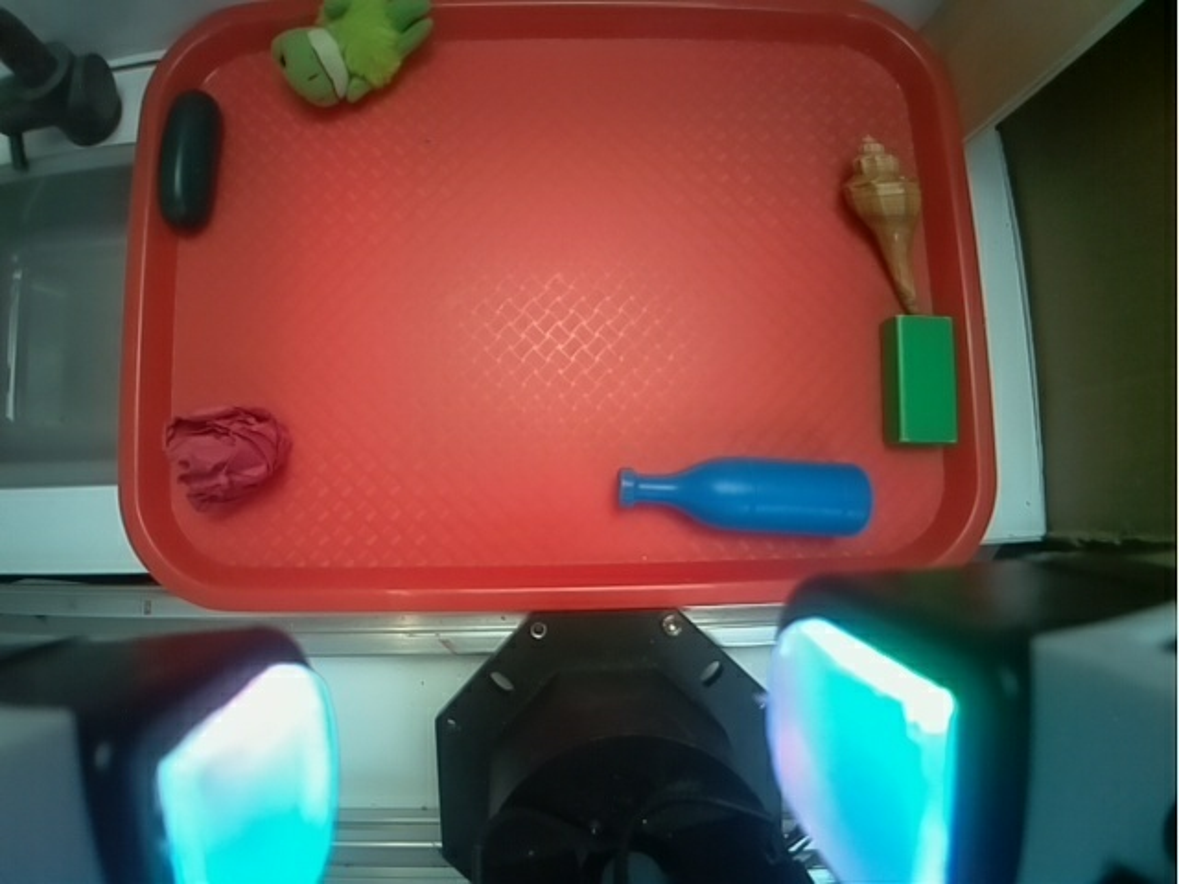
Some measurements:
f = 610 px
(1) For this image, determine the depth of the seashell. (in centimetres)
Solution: Approximately 29.1 cm
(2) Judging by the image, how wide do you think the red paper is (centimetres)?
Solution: Approximately 4.7 cm
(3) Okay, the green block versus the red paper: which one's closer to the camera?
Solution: The red paper
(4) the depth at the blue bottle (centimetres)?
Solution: Approximately 27.4 cm
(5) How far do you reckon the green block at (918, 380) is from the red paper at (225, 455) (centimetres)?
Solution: Approximately 31.7 cm
